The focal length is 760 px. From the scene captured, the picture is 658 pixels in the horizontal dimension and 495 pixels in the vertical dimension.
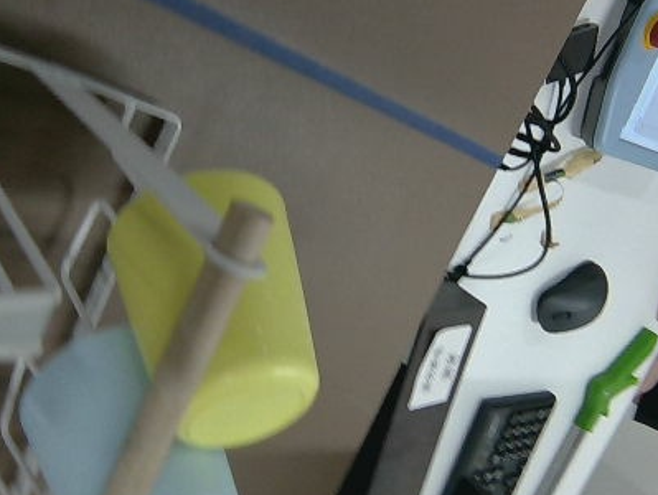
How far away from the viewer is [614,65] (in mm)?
718

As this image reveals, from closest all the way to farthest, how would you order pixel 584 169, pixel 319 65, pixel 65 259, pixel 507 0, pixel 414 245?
pixel 65 259
pixel 319 65
pixel 507 0
pixel 414 245
pixel 584 169

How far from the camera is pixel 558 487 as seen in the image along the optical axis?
111.3 cm

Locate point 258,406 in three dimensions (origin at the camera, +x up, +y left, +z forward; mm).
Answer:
(-56, 25, 276)

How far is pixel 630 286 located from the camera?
0.99 metres

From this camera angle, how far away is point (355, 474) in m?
0.72

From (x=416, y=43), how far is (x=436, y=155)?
0.278 feet

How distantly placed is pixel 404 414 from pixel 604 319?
414 mm

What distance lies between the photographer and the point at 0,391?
39.3cm

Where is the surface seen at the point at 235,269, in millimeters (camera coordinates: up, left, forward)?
(-6, 26, 212)

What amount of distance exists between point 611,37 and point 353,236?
365 mm

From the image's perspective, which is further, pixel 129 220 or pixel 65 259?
pixel 65 259

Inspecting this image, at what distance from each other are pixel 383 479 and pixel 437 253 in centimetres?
26.8

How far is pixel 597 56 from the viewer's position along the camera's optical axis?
2.308ft

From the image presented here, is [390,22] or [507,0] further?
[507,0]

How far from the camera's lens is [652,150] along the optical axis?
807 mm

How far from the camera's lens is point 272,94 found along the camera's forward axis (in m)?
0.41

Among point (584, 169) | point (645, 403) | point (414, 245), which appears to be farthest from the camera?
point (645, 403)

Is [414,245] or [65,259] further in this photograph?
[414,245]

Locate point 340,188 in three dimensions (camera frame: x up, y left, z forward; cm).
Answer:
(3.6, -0.7, 47.0)

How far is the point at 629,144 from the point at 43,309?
27.46 inches

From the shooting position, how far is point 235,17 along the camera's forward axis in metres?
0.37

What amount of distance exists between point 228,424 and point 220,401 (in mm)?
19
